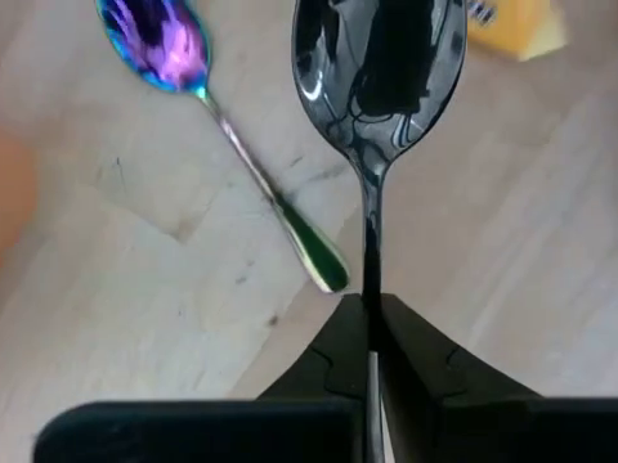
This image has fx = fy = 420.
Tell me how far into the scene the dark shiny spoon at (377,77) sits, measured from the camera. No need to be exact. 10cm, roughly.
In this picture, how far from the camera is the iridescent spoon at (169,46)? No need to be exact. 15cm or so.
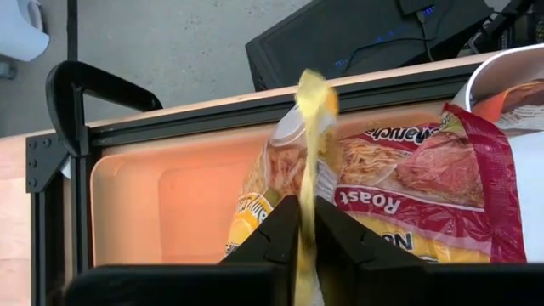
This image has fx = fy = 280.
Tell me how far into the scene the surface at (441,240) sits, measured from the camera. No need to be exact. 12cm, roughly.
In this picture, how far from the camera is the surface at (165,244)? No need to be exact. 26cm or so.
